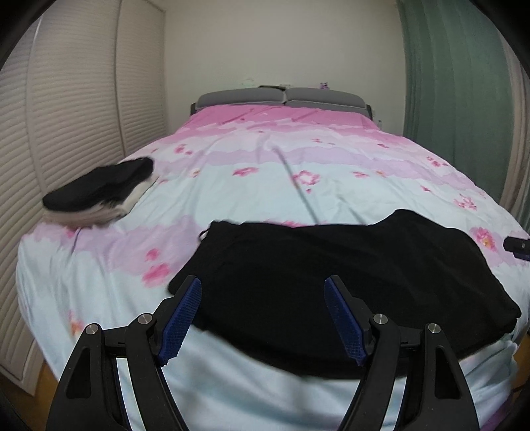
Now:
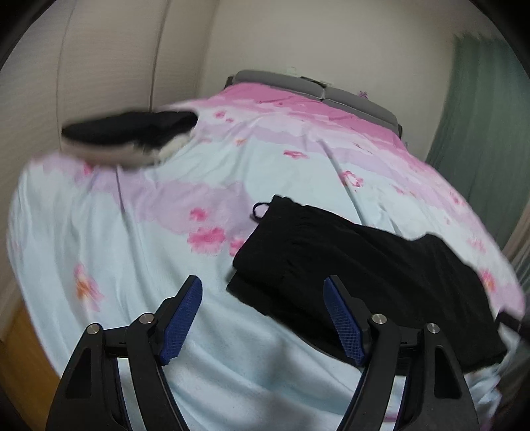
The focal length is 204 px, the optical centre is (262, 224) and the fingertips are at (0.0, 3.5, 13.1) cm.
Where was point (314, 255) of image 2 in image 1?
[242, 271]
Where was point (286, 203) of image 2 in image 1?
[222, 226]
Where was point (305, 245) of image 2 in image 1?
[234, 263]
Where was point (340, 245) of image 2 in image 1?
[272, 255]
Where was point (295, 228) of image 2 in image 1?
[226, 250]
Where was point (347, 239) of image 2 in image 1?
[286, 247]
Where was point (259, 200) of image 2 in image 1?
[203, 228]
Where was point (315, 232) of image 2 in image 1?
[245, 249]
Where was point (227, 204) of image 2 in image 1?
[173, 240]
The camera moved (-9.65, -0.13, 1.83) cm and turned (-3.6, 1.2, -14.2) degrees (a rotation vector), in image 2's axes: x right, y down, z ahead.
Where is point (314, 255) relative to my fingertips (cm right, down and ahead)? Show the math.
In image 1: (242, 271)
Lens distortion: small
Corrected for the turn = (242, 271) rotated by (3.6, -1.2, 14.2) degrees = (229, 251)
Disparity in x = 229 − 314 = -85 px
Pixels from centre = 229 − 262 = -33 px
Depth = (focal length × move right − pixels from centre × move ahead) ÷ disparity = (204 × (-9.65) − (-33) × 1.83) ÷ (-85) = (-1968.6 − (-60.39)) ÷ (-85) = -1908.21 ÷ (-85) = 22.4 cm
Right of the camera ≈ 6.0 cm
Down from the camera ≈ 3.4 cm
From the fingertips = (right, down, depth) − fingertips = (6.0, 3.4, 22.4) − (0.0, 3.5, 13.1) = (6.0, -0.1, 9.3) cm
Would closing now pinch that exact spot? no
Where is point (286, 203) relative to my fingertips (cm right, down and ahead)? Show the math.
In image 1: (222, 226)
Lens distortion: small
Corrected for the turn = (222, 226) rotated by (3.6, -1.2, 14.2) degrees = (220, 203)
Disparity in x = 220 − 286 = -66 px
Pixels from centre = 220 − 262 = -42 px
Depth = (focal length × move right − pixels from centre × move ahead) ÷ disparity = (204 × (-9.65) − (-42) × 1.83) ÷ (-66) = (-1968.6 − (-76.86)) ÷ (-66) = -1891.74 ÷ (-66) = 28.7 cm
Right of the camera ≈ 3.4 cm
Down from the camera ≈ -3.1 cm
From the fingertips = (right, down, depth) − fingertips = (3.4, -3.1, 28.7) − (0.0, 3.5, 13.1) = (3.4, -6.6, 15.6) cm
Would closing now pinch that exact spot? no
